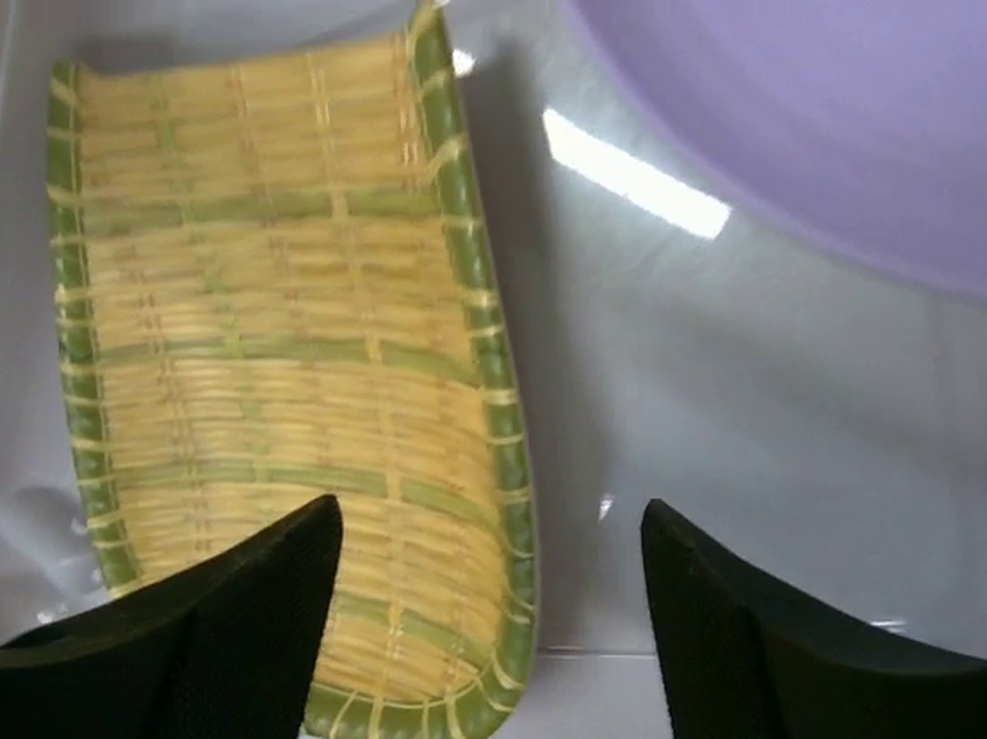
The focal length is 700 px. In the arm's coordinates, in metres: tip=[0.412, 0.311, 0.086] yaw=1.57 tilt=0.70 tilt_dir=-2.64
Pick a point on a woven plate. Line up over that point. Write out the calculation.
Woven plate: at (280, 324)
Going straight down, the gripper lands at: (541, 466)
Error right in the image: about -0.092 m
Error up in the image: about 0.029 m
Image right, in the arm's axes = (cos(yaw), sin(yaw)) = (cos(1.57), sin(1.57)) = (0.001, 1.000)
Image up, in the arm's axes = (-sin(yaw), cos(yaw)) = (-1.000, 0.001)
Move = error right * image right + error up * image up = -0.092 * (0.001, 1.000) + 0.029 * (-1.000, 0.001) = (-0.029, -0.092) m
New position = tip + move = (0.412, 0.311) + (-0.029, -0.092) = (0.383, 0.219) m
Length of the move = sqrt((-0.029)^2 + (-0.092)^2) = 0.096 m
Lined up to begin with (within 0.02 m)? 0.096 >= 0.02, so no
